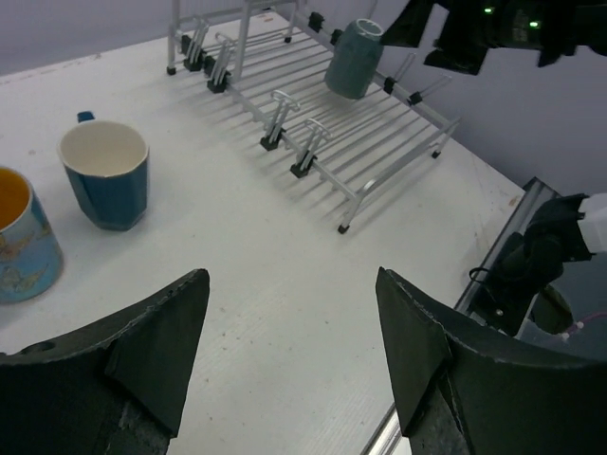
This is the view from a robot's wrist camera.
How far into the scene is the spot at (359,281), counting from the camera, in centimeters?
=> 49.6 cm
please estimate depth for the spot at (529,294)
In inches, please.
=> 20.7 in
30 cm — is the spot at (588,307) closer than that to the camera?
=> no
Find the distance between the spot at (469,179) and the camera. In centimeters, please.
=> 69.9 cm
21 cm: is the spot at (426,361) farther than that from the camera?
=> no
